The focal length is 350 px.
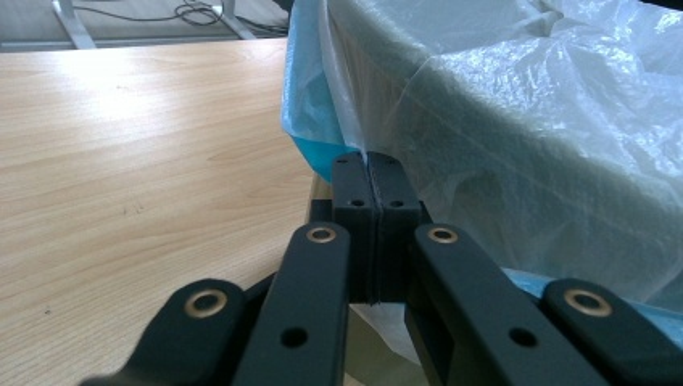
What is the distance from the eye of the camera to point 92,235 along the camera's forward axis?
236mm

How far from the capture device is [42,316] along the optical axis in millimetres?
196

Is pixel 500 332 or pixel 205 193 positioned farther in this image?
pixel 205 193

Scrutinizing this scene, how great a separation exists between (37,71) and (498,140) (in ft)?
1.381

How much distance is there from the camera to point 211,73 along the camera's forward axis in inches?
16.45

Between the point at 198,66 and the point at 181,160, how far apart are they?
171 mm

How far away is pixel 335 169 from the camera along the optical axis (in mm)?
108

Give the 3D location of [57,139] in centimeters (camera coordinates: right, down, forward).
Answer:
(-23.2, -4.4, 28.3)

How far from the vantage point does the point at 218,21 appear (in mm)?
1902

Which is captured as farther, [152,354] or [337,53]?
[337,53]

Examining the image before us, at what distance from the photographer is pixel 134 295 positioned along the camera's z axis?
21.7 cm

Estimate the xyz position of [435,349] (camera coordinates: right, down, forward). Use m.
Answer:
(0.019, 0.032, 0.071)

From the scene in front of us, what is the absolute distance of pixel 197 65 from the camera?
42.2 centimetres

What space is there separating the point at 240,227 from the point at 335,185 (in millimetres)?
196

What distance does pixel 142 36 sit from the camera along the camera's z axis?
5.244 ft

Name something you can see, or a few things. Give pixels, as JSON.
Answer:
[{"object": "thin plastic bag", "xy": [514, 121]}]

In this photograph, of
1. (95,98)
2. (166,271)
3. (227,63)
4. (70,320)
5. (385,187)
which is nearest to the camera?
(385,187)

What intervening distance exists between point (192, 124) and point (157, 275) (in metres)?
0.168
